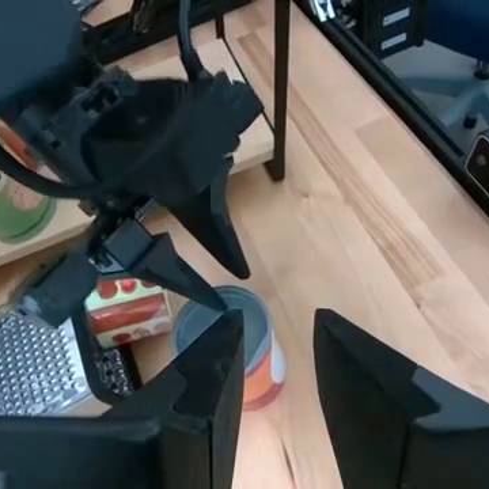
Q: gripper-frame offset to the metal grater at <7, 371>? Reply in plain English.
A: In the end effector's frame, the offset from the fingertips to the metal grater at <7, 371> is 17.5 centimeters to the left, 13.4 centimeters down and 16.8 centimeters forward.
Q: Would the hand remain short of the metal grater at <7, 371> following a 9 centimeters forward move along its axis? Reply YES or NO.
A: YES.
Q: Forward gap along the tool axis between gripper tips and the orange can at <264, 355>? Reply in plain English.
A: Looking down the gripper's axis, the fingertips are behind the orange can at <264, 355> by 13.0 centimeters.
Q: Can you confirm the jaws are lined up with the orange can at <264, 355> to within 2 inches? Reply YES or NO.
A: NO.
